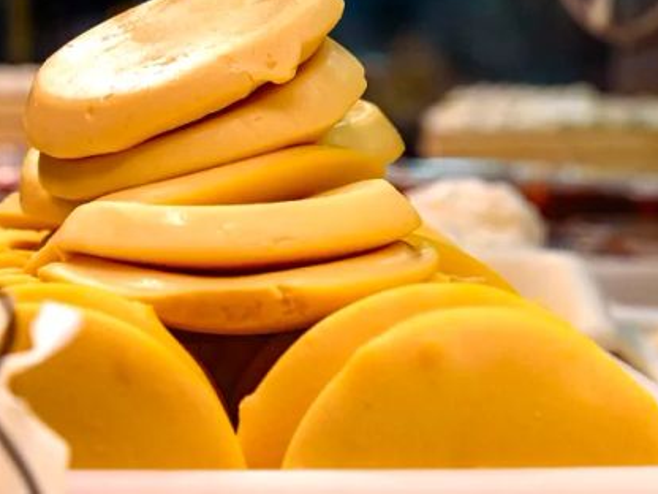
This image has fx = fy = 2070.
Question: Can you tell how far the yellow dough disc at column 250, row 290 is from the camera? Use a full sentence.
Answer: The distance from the camera to the yellow dough disc at column 250, row 290 comes out to 24.5 inches.

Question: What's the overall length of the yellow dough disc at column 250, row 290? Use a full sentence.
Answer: In the real world, the longest dimension of the yellow dough disc at column 250, row 290 is about 4.7 inches.

